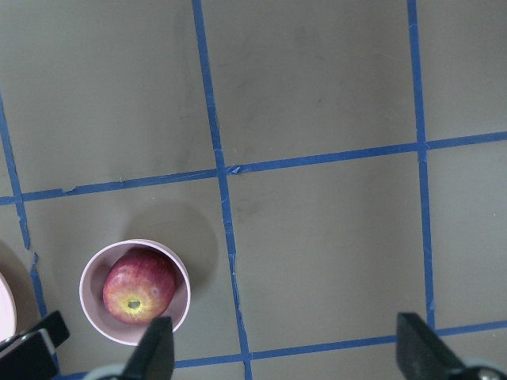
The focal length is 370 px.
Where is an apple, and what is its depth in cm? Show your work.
Position in the image: (139, 285)
Opposite edges: (127, 323), (151, 251)
Apparent span = sqrt((151 - 127)^2 + (323 - 251)^2) = 76 px
Real span ≈ 7.8 cm
Depth = focal length * real span / apparent span = 370 * 7.8 / 76 = 38.0 cm
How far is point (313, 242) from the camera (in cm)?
44.0
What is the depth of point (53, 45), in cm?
40.5
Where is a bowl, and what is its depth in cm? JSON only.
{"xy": [119, 332], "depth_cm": 41.1}
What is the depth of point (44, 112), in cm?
41.6
